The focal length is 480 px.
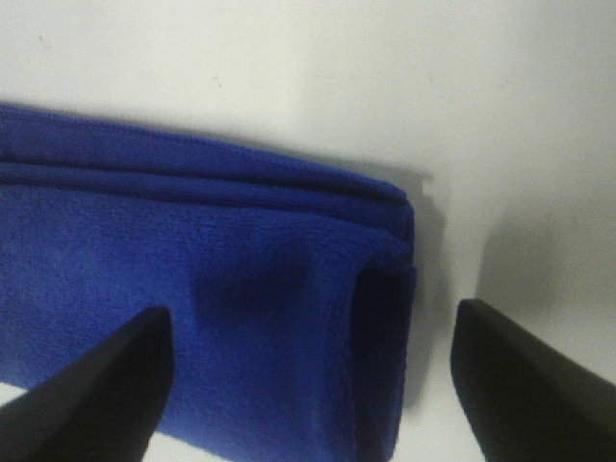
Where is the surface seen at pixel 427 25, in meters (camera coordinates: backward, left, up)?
(-0.123, -0.030, 0.048)

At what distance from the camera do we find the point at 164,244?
13.1 cm

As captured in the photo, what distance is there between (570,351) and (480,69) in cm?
7.6

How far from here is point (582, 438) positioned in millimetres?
69

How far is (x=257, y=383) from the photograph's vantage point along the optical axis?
4.82 inches

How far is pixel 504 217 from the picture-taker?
0.411 ft

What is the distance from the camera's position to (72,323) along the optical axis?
0.469 feet

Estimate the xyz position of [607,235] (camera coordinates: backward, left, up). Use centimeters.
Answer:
(-11.9, -7.3, -0.5)

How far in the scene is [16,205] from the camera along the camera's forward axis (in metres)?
0.149

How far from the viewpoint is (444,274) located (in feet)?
0.435

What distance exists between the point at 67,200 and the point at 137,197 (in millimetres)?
22

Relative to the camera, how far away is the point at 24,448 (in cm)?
6.4

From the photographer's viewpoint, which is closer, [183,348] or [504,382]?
[504,382]

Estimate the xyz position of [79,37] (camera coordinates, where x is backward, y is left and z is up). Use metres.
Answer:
(-0.156, 0.073, 0.057)

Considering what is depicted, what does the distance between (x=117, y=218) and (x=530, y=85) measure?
11.5 cm

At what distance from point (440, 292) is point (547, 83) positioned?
0.195ft

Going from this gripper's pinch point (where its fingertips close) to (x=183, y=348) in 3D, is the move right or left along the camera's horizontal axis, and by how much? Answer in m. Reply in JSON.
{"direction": "left", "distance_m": 0.034}

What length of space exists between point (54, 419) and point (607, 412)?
0.082 meters

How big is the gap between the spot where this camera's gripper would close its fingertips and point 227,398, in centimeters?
2.7

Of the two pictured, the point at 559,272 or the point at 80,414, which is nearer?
the point at 80,414

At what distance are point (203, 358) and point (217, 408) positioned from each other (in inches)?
0.51

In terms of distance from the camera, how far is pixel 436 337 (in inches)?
5.37

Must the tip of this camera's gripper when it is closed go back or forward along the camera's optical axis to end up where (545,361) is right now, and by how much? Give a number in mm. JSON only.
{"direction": "back", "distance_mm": 33}

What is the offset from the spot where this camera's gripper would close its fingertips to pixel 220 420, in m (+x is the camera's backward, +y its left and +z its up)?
(-0.005, 0.023, -0.022)
